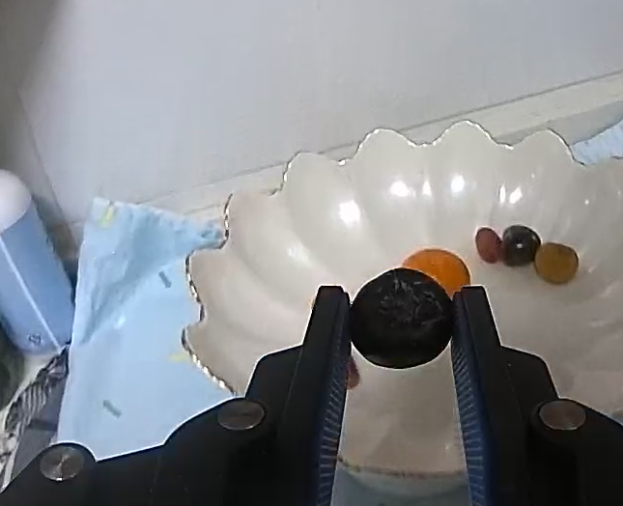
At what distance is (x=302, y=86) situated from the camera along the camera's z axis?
15.77 inches

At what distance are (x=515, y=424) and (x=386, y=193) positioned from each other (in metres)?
0.344

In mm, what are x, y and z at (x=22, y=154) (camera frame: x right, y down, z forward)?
(-200, -59, 370)

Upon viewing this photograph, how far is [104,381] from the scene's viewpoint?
1.185ft

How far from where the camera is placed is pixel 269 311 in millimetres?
364

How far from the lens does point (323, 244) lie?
40.6 cm

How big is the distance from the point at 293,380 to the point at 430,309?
37 millimetres

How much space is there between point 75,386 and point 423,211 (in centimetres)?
26.6

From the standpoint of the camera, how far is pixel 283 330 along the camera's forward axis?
0.359 metres

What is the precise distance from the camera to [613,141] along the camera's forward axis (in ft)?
1.502

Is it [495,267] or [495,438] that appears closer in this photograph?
[495,438]

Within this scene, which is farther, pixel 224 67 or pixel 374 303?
pixel 224 67

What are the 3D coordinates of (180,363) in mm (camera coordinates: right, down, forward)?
(-83, 71, 365)

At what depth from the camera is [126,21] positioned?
341 millimetres

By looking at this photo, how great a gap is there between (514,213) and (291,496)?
35.2 centimetres

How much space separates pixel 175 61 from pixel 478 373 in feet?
1.076

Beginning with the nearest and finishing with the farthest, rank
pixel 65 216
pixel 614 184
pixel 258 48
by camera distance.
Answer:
pixel 614 184 < pixel 258 48 < pixel 65 216

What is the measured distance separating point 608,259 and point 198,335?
24.5cm

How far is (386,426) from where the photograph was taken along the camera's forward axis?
0.298 m

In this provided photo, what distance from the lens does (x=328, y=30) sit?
1.250 ft

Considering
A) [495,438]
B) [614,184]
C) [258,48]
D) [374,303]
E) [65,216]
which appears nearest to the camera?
[495,438]

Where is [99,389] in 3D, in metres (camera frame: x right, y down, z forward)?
(-0.135, 0.089, 0.355)

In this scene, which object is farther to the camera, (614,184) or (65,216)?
(65,216)
